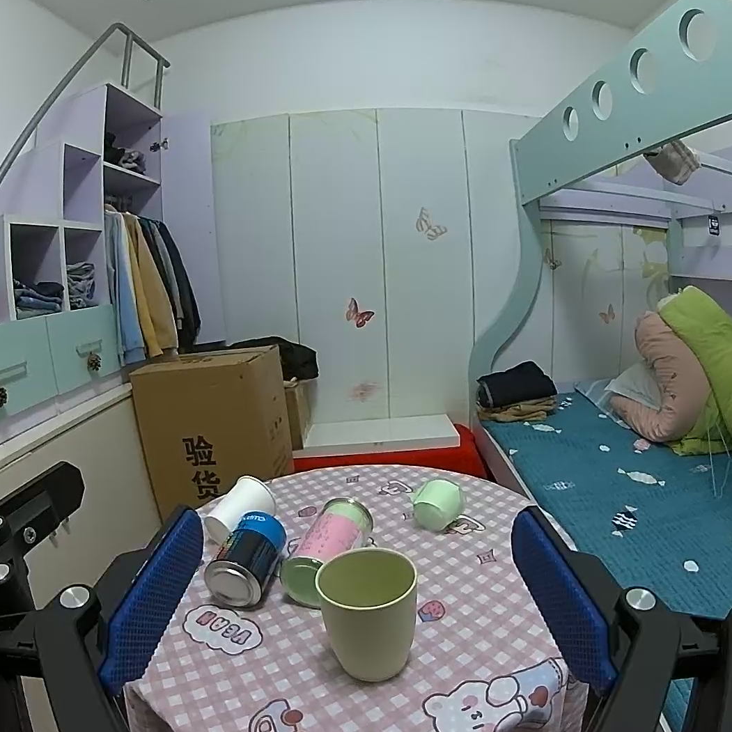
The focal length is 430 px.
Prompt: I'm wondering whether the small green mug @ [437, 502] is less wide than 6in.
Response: yes

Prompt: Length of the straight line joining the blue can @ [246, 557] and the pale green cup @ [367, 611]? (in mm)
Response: 188mm

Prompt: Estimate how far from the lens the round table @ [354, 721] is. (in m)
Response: 0.270m

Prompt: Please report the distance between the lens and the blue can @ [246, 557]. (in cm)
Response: 41.8cm

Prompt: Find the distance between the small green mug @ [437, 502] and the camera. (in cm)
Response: 52.7cm

